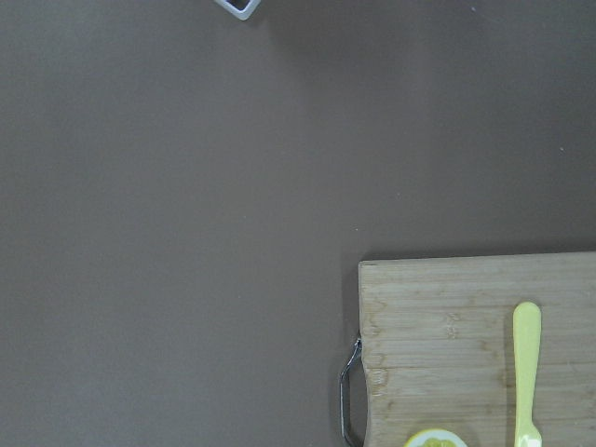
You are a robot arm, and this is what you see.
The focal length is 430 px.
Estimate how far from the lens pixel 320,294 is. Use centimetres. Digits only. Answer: 36
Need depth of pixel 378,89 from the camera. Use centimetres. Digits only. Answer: 36
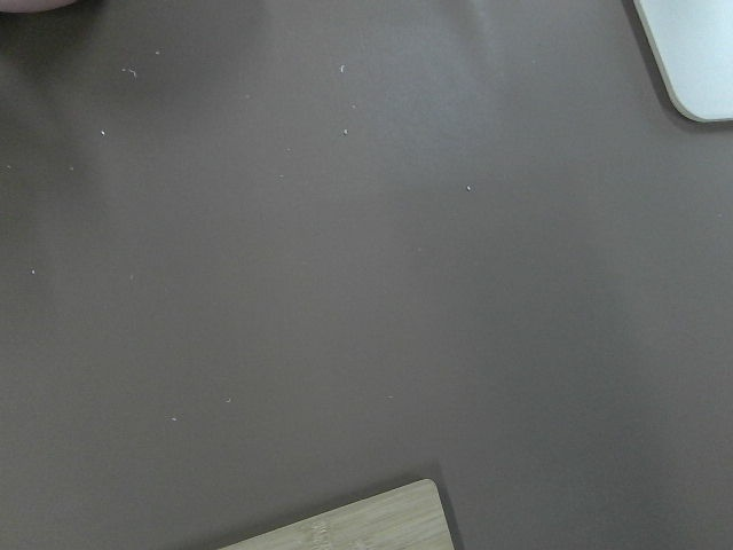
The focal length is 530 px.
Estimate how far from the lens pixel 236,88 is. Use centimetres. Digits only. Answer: 42
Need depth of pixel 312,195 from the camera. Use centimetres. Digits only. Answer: 42
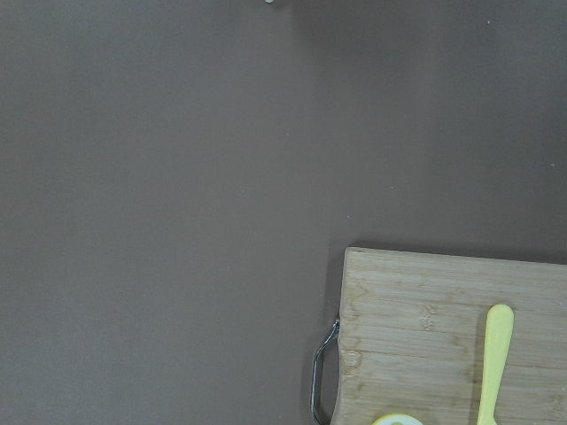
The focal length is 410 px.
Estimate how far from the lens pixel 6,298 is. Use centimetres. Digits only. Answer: 36
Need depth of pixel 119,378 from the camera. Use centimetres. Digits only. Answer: 36
